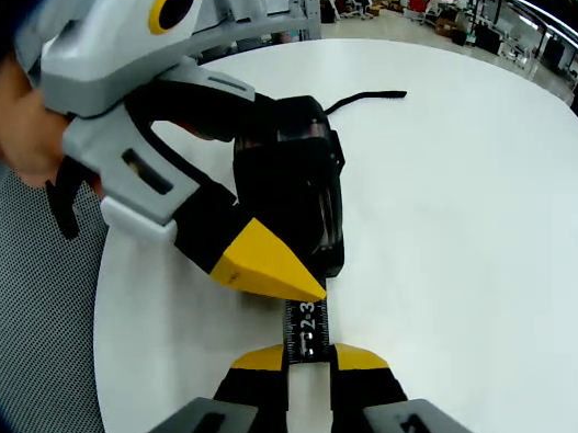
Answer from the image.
Pick the farther one: the surface at x=310, y=359 or the surface at x=155, y=328. Tell me briefly. -> the surface at x=155, y=328
Now determine: the case near x=292, y=186 or the surface at x=494, y=283, which is farther from the camera? Tell me briefly. -> the surface at x=494, y=283
Report the depth value at the surface at x=197, y=144. Measure in meters. Tell me briefly. -> Approximately 0.227 meters.
Is the surface at x=309, y=399 nearer to the camera than the surface at x=491, y=185, or the other way round? Tell me briefly. -> Pretty sure it's the surface at x=309, y=399.
Estimate the camera's range to the surface at x=184, y=141. Measure in meters. Tell me briefly. -> 0.235 meters from the camera.
what's the real distance the case near x=292, y=186 to the surface at x=310, y=359
Measure in meters. Tell me briefly. -> It comes to 0.084 meters.
